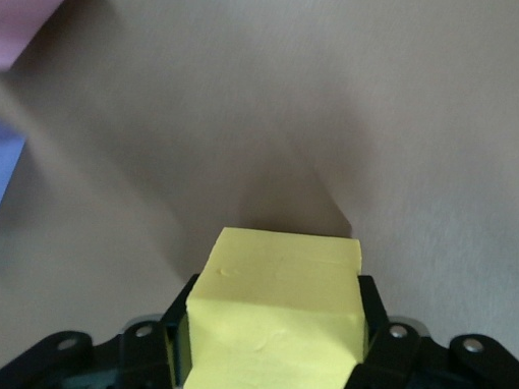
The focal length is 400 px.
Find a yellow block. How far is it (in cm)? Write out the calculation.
Location: (277, 315)
Edges: (188, 312), (365, 320)
Apparent size = sqrt((365 - 188)^2 + (320 - 312)^2) = 177 px
Actual size ≈ 5.8 cm
Depth = focal length * actual size / apparent size = 400 * 5.8 / 177 = 13.1 cm
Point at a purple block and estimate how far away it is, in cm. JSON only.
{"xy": [1, 144], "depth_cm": 17.2}
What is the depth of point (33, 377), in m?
0.092
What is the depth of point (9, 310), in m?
0.208
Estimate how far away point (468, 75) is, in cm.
16.9
